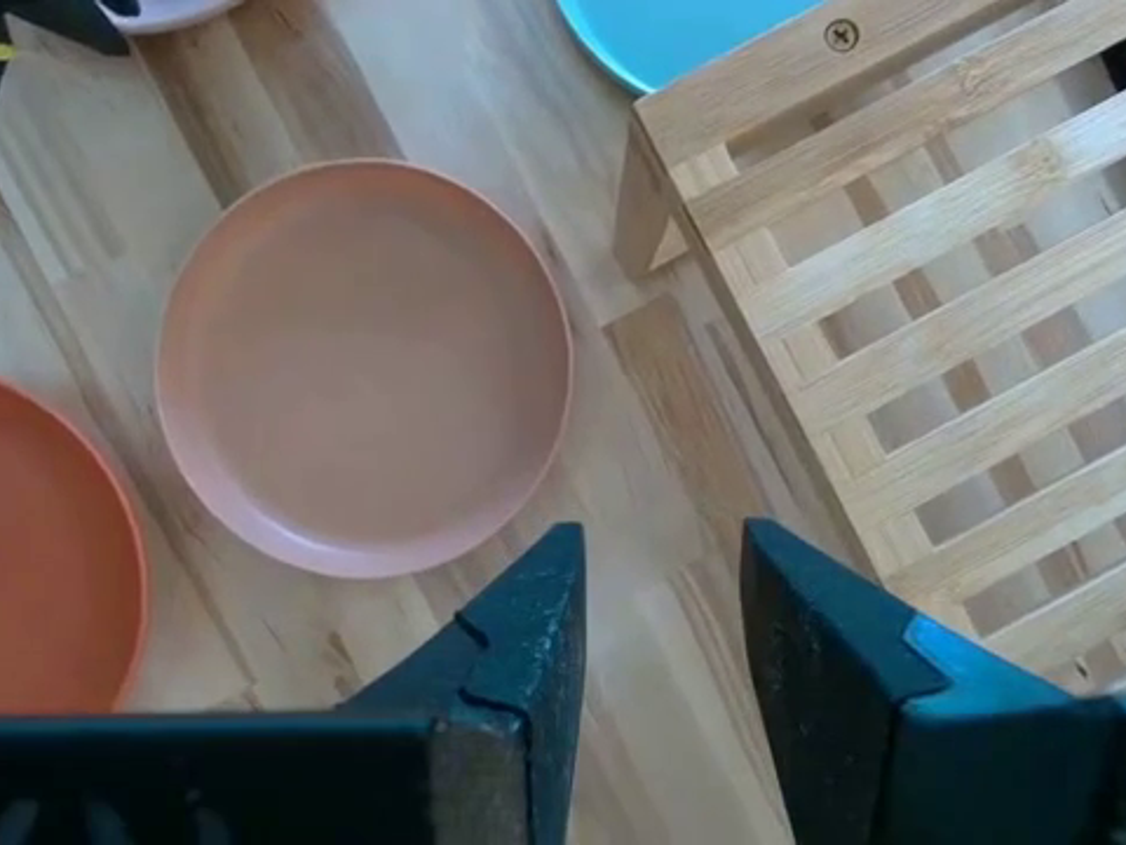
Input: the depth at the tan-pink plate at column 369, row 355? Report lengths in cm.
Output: 35.7 cm
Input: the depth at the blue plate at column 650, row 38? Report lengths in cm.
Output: 35.8 cm
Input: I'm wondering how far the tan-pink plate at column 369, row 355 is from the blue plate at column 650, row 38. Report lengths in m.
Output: 0.200 m
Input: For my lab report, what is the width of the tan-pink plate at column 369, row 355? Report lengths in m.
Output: 0.186 m
